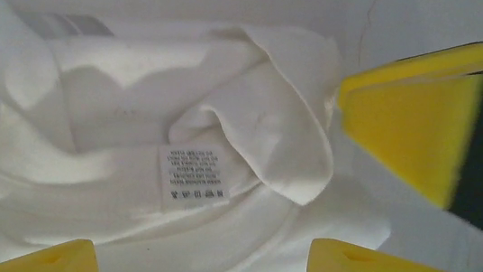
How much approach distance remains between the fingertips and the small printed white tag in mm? 58 mm
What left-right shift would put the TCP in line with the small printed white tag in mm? 4 mm to the left
